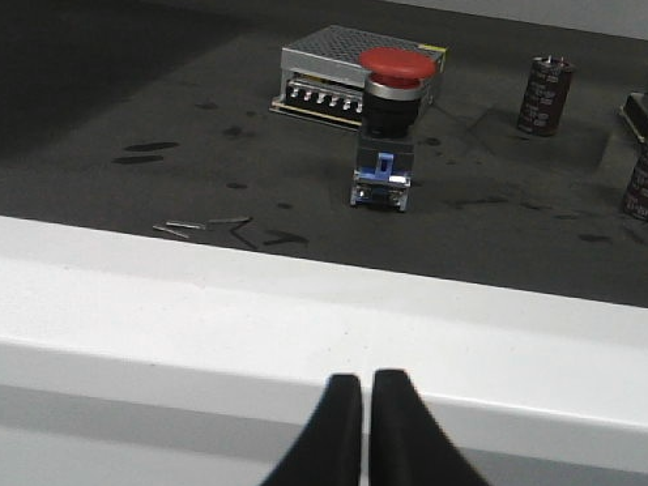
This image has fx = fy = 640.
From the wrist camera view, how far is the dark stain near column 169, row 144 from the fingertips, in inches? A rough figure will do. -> 12 inches away.
